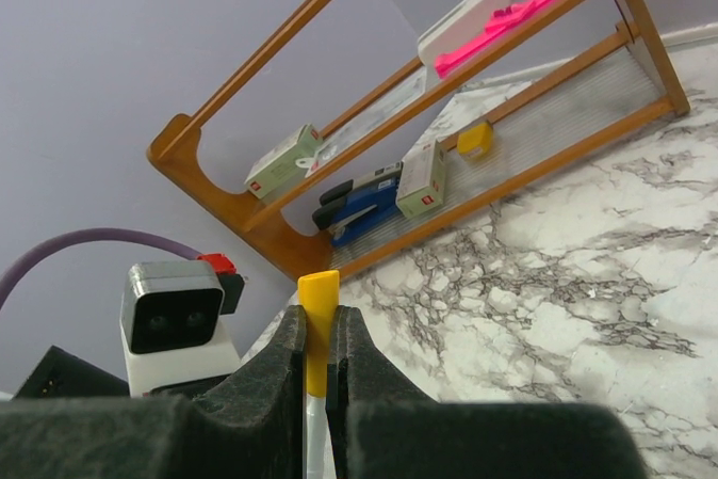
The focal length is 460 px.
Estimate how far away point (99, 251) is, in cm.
66.2
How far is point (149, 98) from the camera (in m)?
0.657
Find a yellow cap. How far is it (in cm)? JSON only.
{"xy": [316, 285], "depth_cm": 13.4}
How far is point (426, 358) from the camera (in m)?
0.457
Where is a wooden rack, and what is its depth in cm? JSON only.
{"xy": [608, 91], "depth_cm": 51.7}
